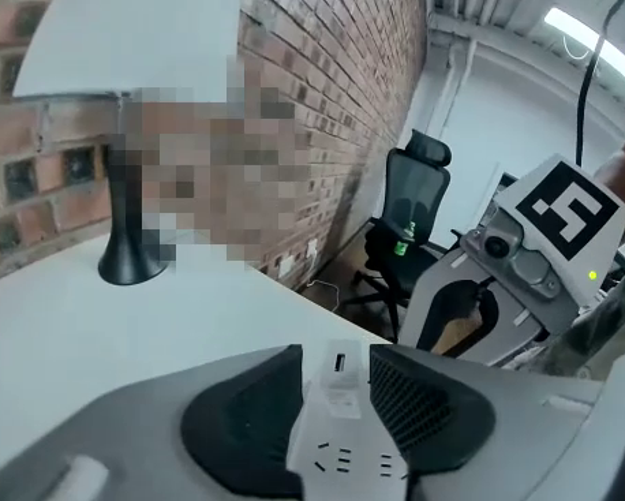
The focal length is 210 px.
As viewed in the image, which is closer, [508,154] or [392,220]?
[392,220]

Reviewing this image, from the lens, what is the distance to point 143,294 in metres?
0.188

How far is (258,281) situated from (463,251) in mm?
224

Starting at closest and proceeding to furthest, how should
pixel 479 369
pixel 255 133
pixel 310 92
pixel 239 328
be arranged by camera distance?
pixel 479 369 < pixel 239 328 < pixel 255 133 < pixel 310 92

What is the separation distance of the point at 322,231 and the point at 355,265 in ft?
2.287

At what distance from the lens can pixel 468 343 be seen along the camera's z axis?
10.8 cm

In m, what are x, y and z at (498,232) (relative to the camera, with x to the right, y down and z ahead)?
(0.123, -0.011, 0.105)

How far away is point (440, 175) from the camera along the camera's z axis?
108.7 cm

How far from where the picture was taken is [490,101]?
1.695m

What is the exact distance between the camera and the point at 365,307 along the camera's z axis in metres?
1.345

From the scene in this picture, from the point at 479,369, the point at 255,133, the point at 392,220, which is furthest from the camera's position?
the point at 392,220

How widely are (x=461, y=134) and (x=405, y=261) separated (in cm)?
226.1

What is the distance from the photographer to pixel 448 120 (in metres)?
1.998

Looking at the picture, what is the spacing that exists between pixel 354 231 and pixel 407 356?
197.9cm

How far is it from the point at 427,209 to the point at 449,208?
1.736m

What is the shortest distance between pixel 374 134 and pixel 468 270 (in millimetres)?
1408

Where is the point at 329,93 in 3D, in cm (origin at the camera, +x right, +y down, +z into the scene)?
(4.8, -51.6, 57.4)

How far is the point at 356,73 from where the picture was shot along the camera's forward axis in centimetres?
64.4

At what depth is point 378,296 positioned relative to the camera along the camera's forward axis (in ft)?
4.077

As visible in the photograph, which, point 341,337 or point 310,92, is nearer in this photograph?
point 341,337

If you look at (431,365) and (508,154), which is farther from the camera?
(508,154)

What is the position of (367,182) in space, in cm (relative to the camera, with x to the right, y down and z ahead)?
(46.6, -58.4, 165.7)

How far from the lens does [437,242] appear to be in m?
2.671
